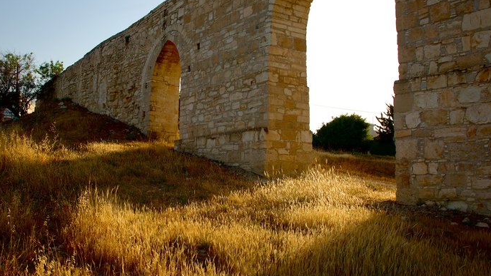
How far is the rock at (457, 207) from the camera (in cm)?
526.0
